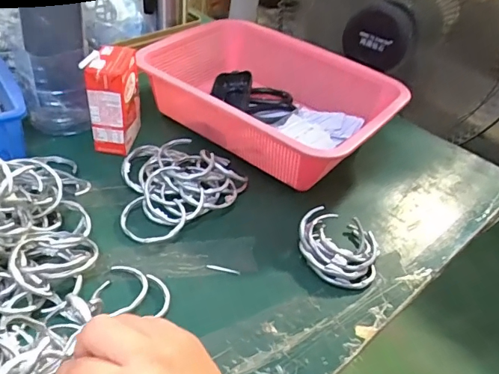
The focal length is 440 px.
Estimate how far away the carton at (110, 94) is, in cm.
52.2
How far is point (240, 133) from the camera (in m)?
0.536
